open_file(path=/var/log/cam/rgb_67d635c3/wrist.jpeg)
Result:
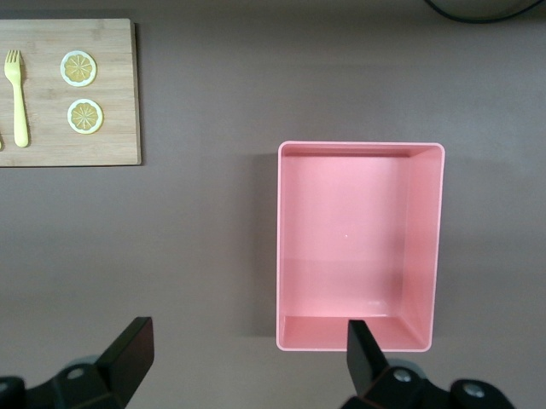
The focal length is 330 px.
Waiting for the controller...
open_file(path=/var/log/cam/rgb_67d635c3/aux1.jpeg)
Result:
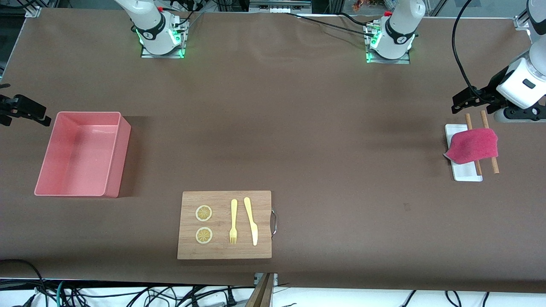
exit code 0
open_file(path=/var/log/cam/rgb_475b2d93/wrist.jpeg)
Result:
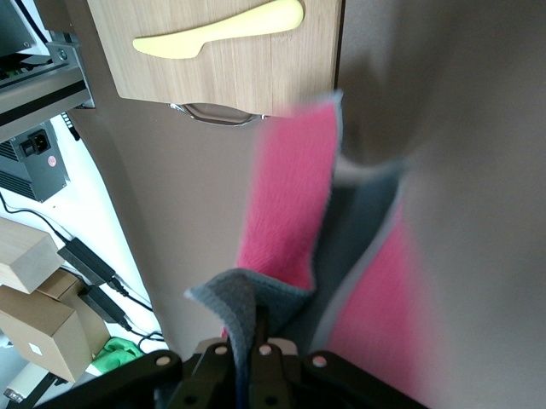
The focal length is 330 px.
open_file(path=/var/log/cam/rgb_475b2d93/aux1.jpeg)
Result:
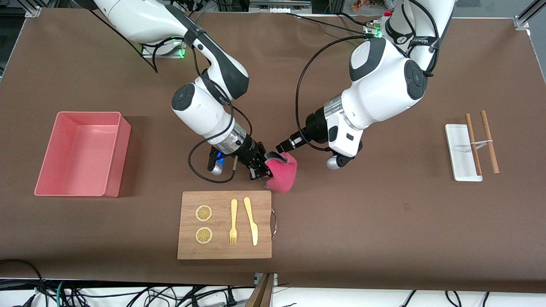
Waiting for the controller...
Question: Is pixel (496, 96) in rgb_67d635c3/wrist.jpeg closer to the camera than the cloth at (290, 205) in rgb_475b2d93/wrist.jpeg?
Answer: nope

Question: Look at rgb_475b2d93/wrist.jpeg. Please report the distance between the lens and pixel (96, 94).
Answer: 39.0 centimetres

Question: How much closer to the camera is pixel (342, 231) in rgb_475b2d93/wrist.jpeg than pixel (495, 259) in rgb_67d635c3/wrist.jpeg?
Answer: 36.6 centimetres

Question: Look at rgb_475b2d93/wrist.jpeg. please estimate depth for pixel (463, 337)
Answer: 43.0 centimetres

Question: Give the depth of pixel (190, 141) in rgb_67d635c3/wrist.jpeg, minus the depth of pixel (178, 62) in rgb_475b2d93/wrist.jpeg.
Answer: 26.0 centimetres

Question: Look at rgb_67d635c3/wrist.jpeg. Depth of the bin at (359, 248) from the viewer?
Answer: 59.3 centimetres

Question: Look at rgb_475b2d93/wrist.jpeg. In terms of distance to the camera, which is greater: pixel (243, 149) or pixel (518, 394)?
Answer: pixel (518, 394)

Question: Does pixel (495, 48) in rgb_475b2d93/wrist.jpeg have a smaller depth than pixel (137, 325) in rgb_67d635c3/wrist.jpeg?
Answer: nope

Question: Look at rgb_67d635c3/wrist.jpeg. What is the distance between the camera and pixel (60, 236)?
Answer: 59.6 centimetres

